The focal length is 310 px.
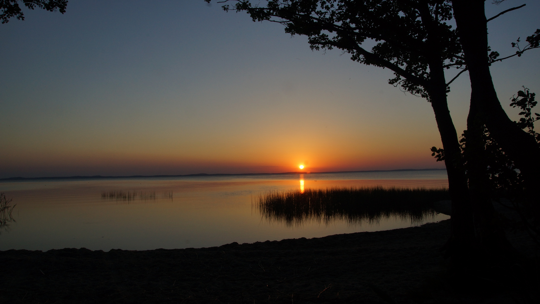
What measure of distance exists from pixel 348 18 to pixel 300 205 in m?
12.1

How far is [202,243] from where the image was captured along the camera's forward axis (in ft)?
35.3

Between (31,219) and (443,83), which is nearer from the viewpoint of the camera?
(443,83)

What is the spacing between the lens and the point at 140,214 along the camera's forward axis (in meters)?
17.2

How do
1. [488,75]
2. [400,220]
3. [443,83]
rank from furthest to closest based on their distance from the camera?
1. [400,220]
2. [443,83]
3. [488,75]

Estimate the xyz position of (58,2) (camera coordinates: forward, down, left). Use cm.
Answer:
(747, -363, 513)

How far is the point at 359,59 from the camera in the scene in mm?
7473

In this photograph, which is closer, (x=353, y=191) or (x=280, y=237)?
(x=280, y=237)

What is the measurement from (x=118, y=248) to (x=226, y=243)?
3.38 metres

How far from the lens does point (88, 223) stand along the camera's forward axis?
14469mm

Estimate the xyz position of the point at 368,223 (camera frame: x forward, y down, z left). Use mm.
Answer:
(13930, 3214, -4468)

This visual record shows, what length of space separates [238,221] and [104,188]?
108 ft

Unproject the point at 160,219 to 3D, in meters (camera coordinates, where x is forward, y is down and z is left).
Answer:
(15.29, 3.37, 5.43)

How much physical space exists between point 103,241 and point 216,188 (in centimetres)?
3062

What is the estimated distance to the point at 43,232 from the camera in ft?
41.6

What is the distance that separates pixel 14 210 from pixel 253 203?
14.2 metres

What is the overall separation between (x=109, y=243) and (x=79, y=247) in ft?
2.99

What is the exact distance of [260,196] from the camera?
21656 mm

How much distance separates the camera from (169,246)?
10.2 metres

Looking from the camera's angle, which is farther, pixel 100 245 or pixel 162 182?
pixel 162 182

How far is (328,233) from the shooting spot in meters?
12.0

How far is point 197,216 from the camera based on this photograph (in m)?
16.2

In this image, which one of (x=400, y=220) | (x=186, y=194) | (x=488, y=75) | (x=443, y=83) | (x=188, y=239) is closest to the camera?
(x=488, y=75)
